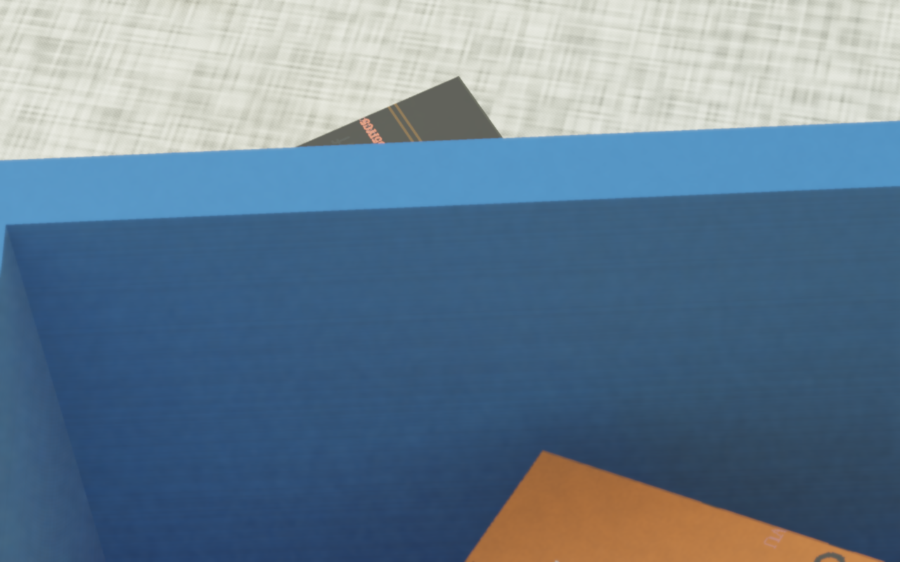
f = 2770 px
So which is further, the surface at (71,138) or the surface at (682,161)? the surface at (71,138)
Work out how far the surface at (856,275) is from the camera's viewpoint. 42.8 cm
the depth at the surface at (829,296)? 43.2 cm
